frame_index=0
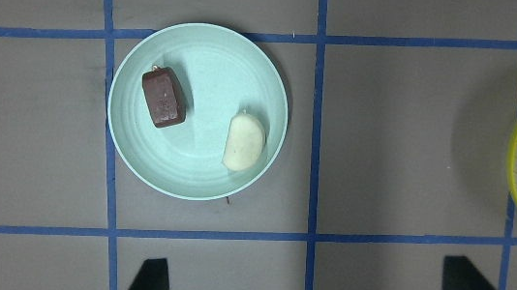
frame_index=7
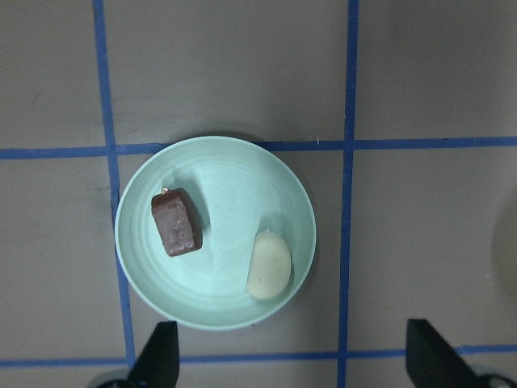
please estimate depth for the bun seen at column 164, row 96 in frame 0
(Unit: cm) The bun seen at column 164, row 96 in frame 0 is at a depth of 47.6 cm.
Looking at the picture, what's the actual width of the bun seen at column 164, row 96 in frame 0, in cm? Side to side, the width of the bun seen at column 164, row 96 in frame 0 is about 3.8 cm.
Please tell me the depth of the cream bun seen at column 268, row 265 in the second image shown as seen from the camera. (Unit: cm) Relative to the camera, the cream bun seen at column 268, row 265 in the second image shown sits at a depth of 36.3 cm.
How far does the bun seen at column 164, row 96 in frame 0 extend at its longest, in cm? Physically, the bun seen at column 164, row 96 in frame 0 is about 6.4 cm in length.
